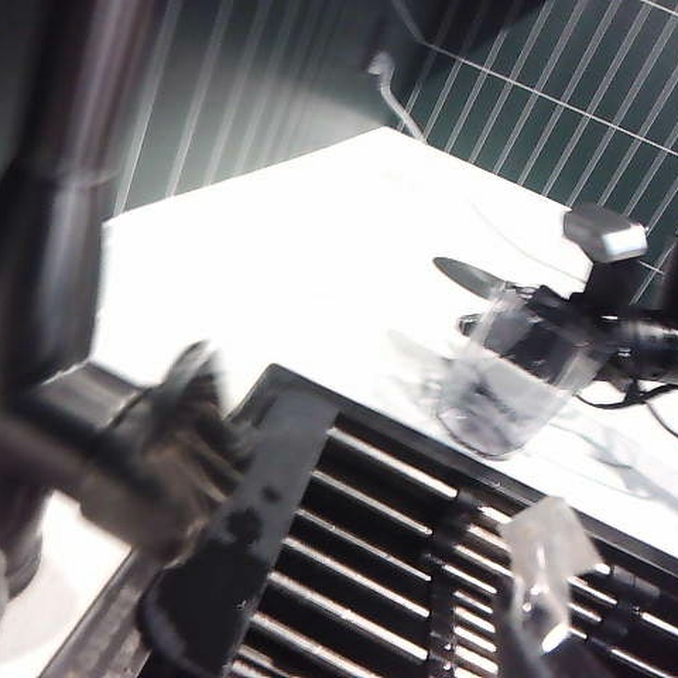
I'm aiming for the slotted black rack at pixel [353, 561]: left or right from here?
right
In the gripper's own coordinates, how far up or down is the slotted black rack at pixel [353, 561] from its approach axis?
9.0 inches down
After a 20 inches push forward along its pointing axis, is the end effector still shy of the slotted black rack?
no
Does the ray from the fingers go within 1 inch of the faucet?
no
